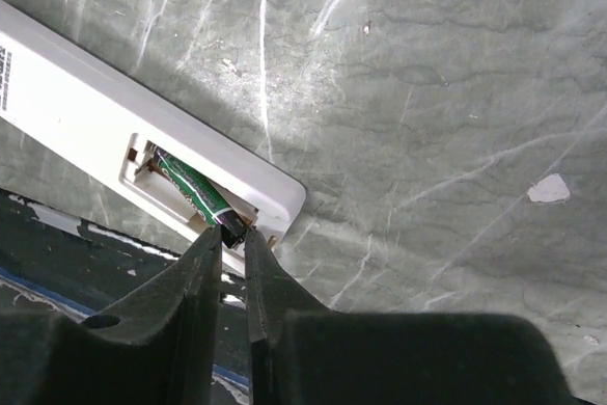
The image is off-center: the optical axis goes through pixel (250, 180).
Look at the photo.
Please report the offset of the green-gold battery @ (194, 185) from the fingertips as a signed x, y, z triple in mm along the camera axes x right, y down, z forward.
[-13, -17, 3]
